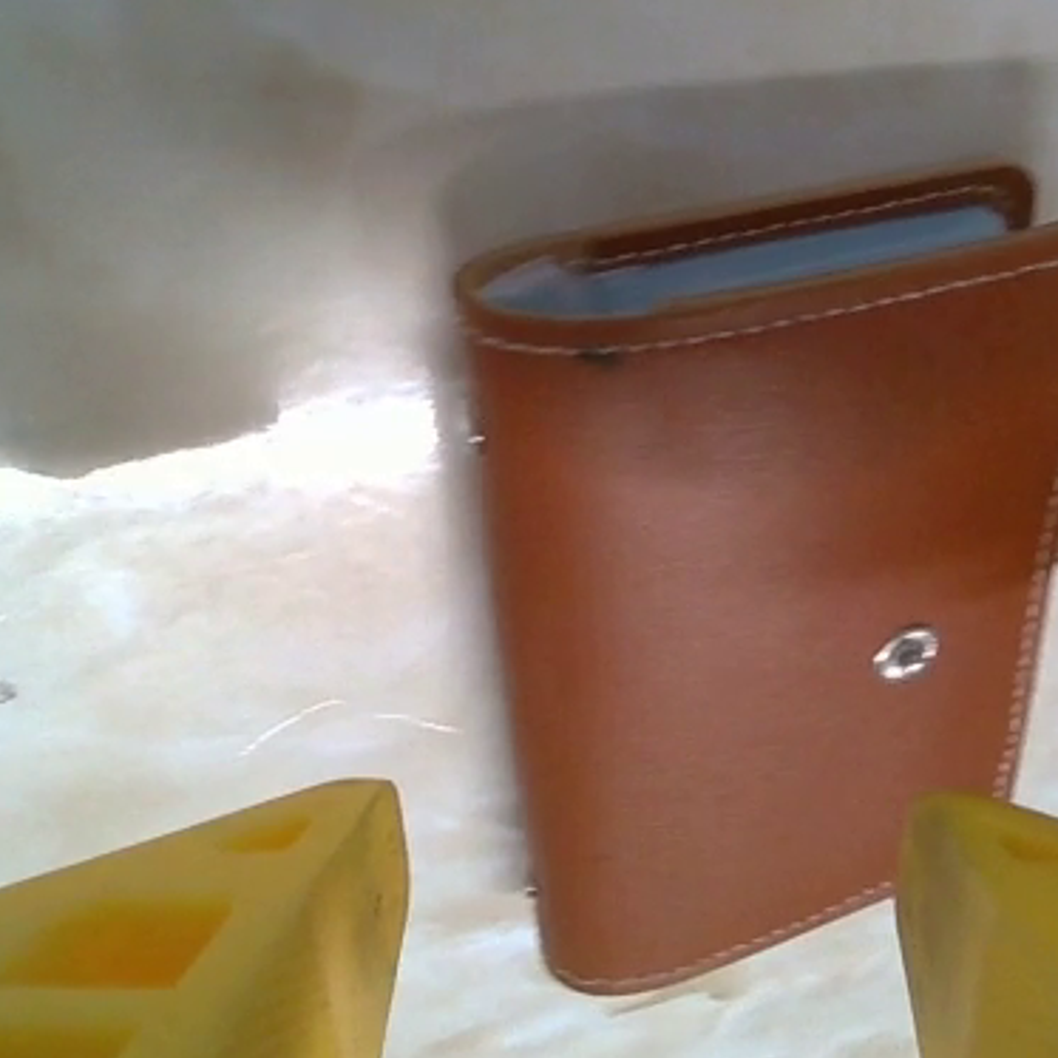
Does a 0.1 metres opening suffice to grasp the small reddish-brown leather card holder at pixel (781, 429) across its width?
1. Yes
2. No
1
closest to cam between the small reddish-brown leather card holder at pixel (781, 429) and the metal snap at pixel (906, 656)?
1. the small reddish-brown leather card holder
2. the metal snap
1
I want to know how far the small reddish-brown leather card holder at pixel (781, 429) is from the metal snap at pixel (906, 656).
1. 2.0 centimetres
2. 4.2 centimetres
2
